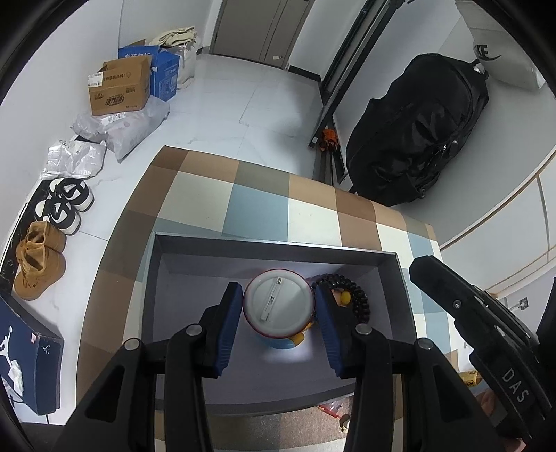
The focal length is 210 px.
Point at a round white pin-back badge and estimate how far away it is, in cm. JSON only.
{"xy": [276, 304], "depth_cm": 11.9}
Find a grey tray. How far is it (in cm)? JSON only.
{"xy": [278, 248], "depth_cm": 13.5}
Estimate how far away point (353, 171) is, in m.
0.522
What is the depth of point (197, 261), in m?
0.139
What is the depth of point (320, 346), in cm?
16.3
